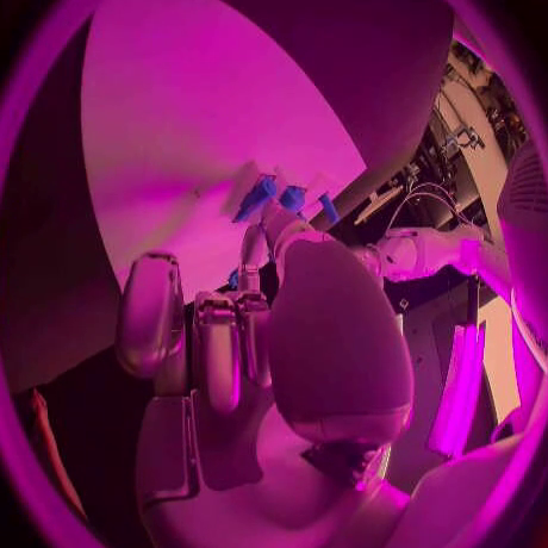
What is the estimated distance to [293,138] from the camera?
120mm

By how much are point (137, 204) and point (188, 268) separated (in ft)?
0.445

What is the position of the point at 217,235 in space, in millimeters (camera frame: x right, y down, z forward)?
(-69, -38, 187)

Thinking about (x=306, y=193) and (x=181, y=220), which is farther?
(x=306, y=193)

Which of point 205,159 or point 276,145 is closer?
point 205,159

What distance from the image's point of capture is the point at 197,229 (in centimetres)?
15.0

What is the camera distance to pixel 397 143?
0.239 metres

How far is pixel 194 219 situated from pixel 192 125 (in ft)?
0.260

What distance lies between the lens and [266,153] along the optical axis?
12.0 centimetres

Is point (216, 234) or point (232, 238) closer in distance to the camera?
point (216, 234)

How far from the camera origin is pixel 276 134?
0.107m

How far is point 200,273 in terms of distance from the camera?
0.253 meters

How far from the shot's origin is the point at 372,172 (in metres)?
0.326

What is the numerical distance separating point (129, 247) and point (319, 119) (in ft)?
0.607

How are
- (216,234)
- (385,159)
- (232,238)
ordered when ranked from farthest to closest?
(385,159)
(232,238)
(216,234)

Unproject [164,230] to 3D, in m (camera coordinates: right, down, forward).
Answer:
(-0.095, -0.031, 0.119)

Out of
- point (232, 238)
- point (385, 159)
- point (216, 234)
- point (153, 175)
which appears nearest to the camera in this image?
point (153, 175)

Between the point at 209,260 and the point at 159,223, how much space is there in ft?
0.401

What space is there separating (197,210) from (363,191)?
0.527 meters

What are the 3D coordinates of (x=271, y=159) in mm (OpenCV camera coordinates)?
(-2, -82, 129)

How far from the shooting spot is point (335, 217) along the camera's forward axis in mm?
248

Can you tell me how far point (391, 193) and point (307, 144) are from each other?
5.378ft

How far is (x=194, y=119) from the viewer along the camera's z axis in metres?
0.065
